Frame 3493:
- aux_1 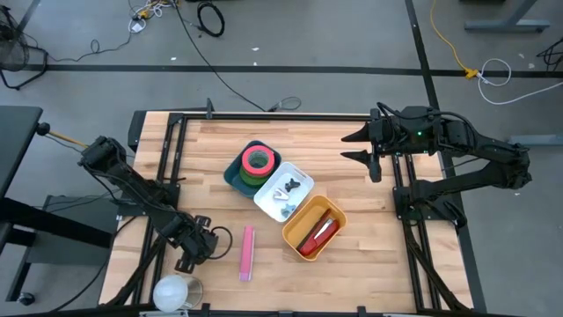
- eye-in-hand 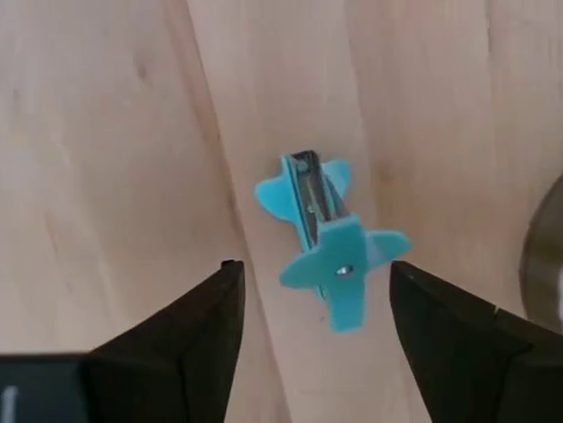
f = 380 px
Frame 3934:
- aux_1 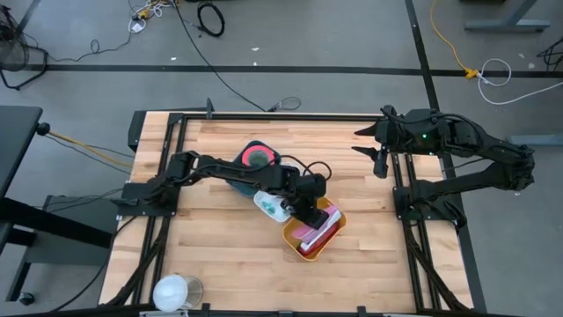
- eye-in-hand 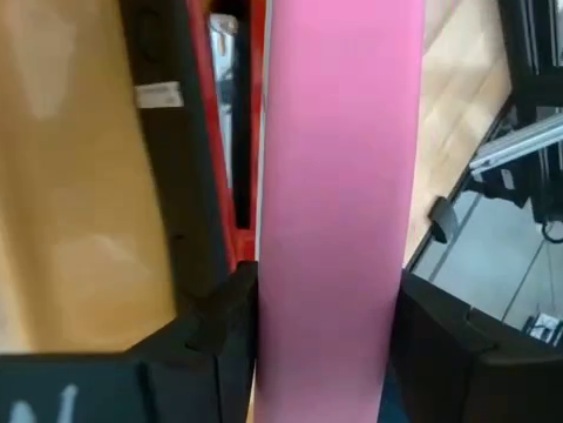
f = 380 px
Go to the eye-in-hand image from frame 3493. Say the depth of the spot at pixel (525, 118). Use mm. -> 136 mm
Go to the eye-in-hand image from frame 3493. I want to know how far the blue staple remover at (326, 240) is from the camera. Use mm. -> 87 mm
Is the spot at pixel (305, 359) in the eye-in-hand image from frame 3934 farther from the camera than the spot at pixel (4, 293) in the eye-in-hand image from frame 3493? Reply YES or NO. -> NO
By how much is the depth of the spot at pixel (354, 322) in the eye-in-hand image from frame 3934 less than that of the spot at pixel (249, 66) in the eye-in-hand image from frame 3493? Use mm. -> 37 mm
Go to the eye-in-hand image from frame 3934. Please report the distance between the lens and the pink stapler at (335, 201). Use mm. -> 79 mm
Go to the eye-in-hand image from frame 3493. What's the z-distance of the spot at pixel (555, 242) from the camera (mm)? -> 133 mm
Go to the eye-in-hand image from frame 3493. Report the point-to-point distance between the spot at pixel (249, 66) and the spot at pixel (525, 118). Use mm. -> 101 mm
